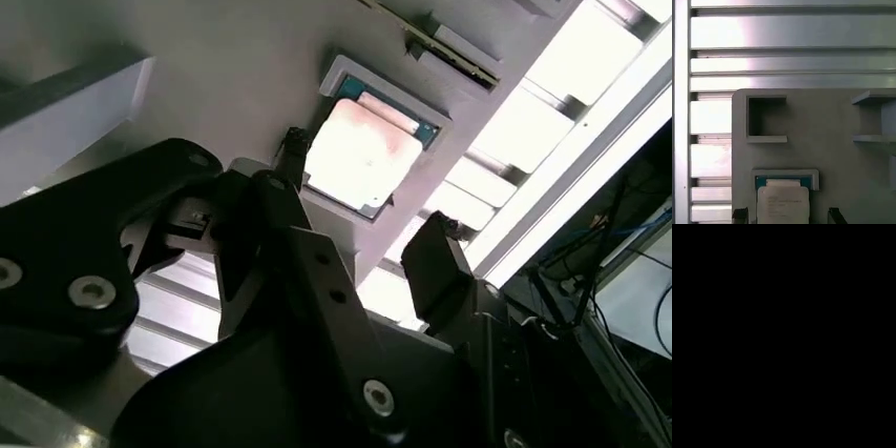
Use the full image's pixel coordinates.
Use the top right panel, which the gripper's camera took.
The distance from the camera to the cpu located at x=782, y=209 is 18.8 cm.
The distance from the camera to point x=812, y=74 is 22.3 cm.
The distance from the camera to point x=828, y=91 is 21.6 cm.
The distance from the camera to point x=874, y=111 is 21.5 cm.
The distance from the camera to point x=689, y=114 is 21.5 cm.
